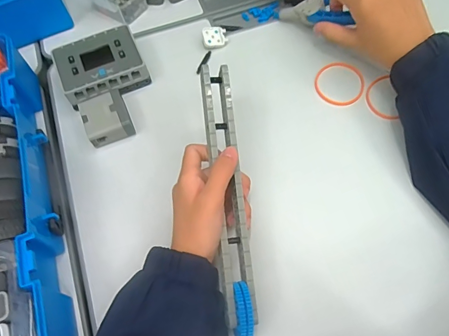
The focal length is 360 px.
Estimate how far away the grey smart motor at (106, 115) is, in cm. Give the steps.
Edge pixels: (97, 96), (114, 142)
Real size ≈ 5.8 cm
Size in the image = √((114 - 97)² + (142 - 96)²) = 49 px
Depth = focal length · real size / size in the image = 360 · 5.8 / 49 = 42.6 cm
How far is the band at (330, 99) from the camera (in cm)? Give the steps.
Edge pixels: (313, 84), (365, 84)
Real size ≈ 6.2 cm
Size in the image = 365 - 313 = 52 px
Depth = focal length · real size / size in the image = 360 · 6.2 / 52 = 42.9 cm
